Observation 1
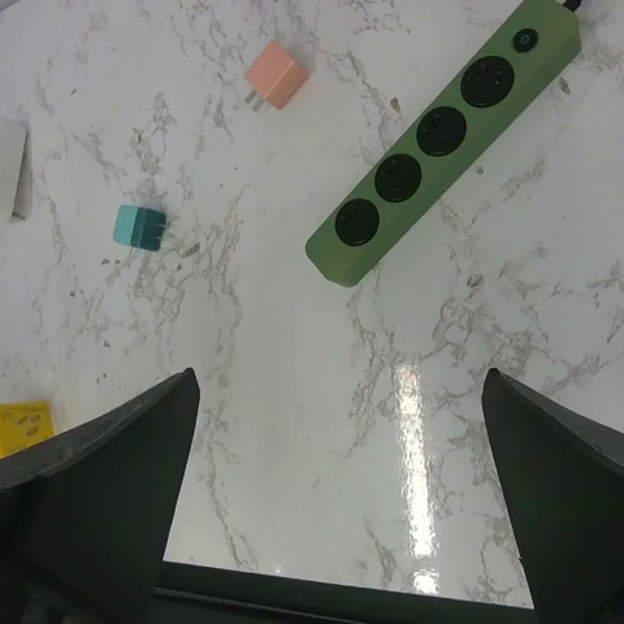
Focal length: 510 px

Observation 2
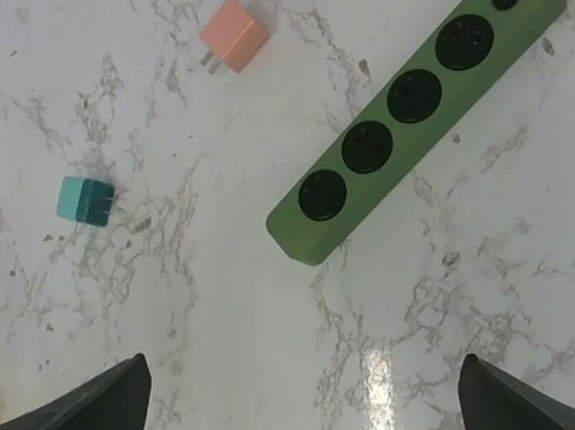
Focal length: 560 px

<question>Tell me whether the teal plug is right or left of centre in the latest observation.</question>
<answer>left</answer>
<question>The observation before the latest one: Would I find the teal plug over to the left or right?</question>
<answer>left</answer>
